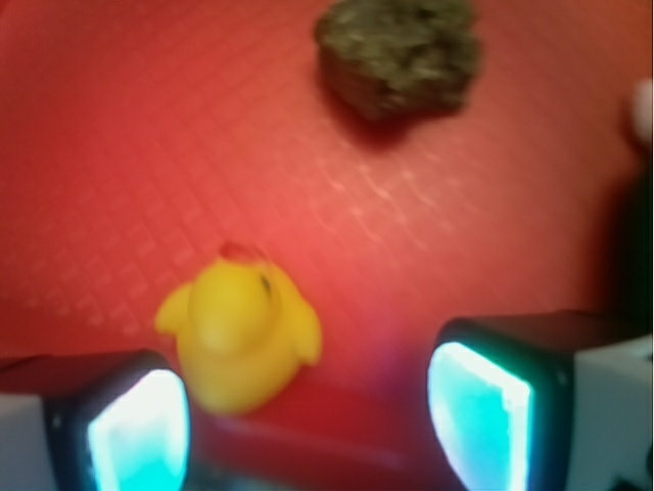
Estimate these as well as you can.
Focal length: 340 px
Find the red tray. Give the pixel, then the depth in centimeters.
123,152, 9.7 centimetres
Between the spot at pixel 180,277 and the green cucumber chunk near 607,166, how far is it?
Not in frame.
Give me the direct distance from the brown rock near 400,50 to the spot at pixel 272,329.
6.4 centimetres.
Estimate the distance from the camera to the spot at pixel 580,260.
8.4 centimetres.
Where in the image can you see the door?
Door not found.
